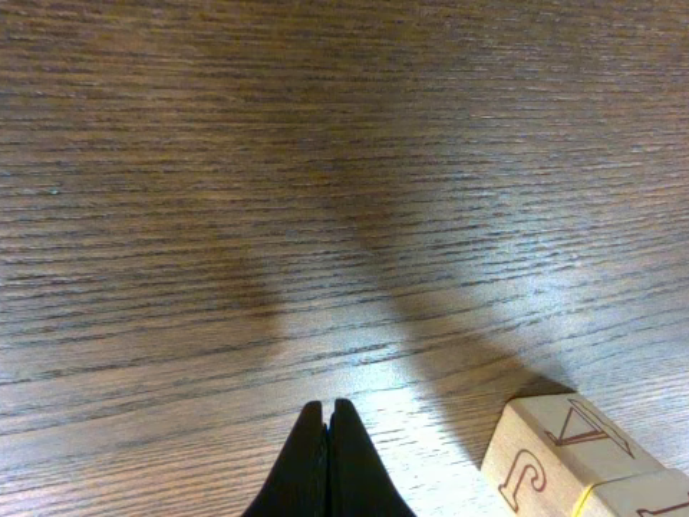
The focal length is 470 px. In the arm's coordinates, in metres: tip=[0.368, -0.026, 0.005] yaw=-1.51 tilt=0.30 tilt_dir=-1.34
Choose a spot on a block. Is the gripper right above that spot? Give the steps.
Block: at (559, 450)
Going straight down, the gripper lands at: (309, 376)
Offset right in the image: about 0.062 m
Offset up in the image: about -0.024 m
Image right, in the arm's axes = (cos(yaw), sin(yaw)) = (cos(-1.51), sin(-1.51)) = (0.061, -0.998)
Image up, in the arm's axes = (-sin(yaw), cos(yaw)) = (0.998, 0.061)
Move = offset right * image right + offset up * image up = 0.062 * (0.061, -0.998) + (-0.024) * (0.998, 0.061) = (-0.020, -0.063) m
New position = tip + move = (0.368, -0.026) + (-0.020, -0.063) = (0.348, -0.089) m
Length of the move = sqrt((-0.020)^2 + (-0.063)^2) = 0.066 m
Lined up (within 0.02 m)? 0.066 >= 0.02, so no
